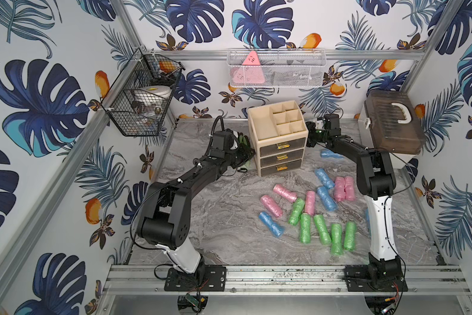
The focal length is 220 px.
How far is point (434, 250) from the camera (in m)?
0.832
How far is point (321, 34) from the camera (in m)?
0.909
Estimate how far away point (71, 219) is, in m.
0.695
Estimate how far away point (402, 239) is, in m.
0.846
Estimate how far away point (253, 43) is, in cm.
93.5
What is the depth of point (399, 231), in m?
0.865
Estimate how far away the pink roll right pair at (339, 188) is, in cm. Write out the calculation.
Opposite edges: (339, 176), (339, 201)
Actual span: about 11.1 cm
Span in pixels = 201 - 176 = 25 px
Depth = focal length * actual span / span in pixels = 220 * 11.1 / 25 = 97.7 cm
